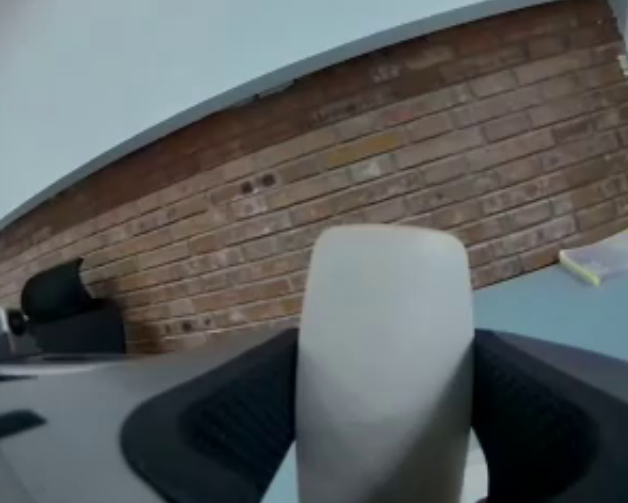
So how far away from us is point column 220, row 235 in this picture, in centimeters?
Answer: 98 centimeters.
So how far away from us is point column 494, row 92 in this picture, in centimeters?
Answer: 64 centimeters.
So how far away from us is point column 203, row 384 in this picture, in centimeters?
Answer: 6 centimeters.
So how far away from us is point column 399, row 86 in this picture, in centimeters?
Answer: 72 centimeters.
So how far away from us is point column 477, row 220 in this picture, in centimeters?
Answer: 74 centimeters.
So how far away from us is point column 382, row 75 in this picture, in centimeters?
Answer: 72 centimeters.
